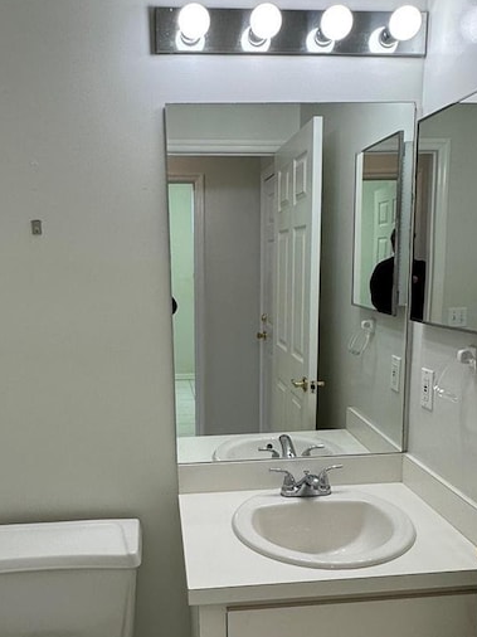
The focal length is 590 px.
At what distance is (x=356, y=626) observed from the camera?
131 cm

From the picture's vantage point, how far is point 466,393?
1506 millimetres

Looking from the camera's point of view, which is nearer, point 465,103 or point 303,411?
point 465,103

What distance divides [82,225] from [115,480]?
77 centimetres

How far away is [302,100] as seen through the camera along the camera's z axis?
1748 mm

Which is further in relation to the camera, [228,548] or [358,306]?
[358,306]

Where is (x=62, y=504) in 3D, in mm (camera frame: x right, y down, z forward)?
(-550, 580, 1752)

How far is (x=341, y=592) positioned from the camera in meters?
1.27

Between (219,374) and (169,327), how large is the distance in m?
0.21

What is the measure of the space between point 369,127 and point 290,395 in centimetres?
82

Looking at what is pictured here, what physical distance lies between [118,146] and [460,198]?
0.92m

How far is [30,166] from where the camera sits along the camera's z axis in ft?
5.40

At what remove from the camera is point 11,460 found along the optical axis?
5.63 feet

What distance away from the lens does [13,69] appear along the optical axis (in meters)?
1.61

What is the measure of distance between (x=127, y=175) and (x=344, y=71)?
0.69 m

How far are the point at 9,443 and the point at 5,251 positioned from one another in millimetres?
575

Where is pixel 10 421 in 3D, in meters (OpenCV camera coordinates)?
(-0.69, 0.31, 1.71)

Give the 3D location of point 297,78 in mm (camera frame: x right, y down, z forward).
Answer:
(164, -677, 1745)

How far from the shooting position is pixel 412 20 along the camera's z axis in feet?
5.53

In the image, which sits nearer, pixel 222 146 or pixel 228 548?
pixel 228 548

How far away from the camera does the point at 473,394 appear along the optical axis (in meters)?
1.47
